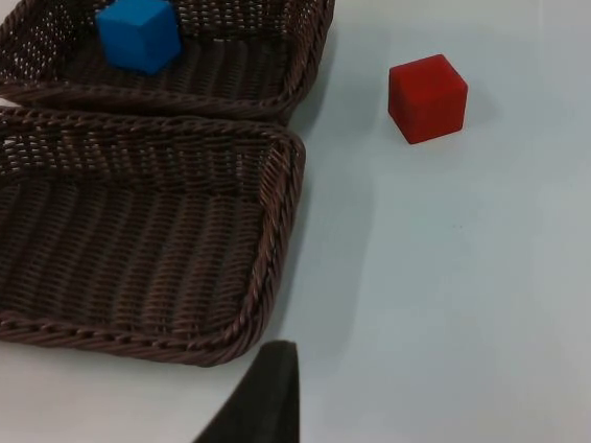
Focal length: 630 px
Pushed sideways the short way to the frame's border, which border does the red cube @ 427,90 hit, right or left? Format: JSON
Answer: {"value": "right"}
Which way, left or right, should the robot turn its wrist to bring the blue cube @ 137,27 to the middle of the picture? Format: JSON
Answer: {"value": "left"}
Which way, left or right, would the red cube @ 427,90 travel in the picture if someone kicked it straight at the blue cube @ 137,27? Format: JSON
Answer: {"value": "left"}
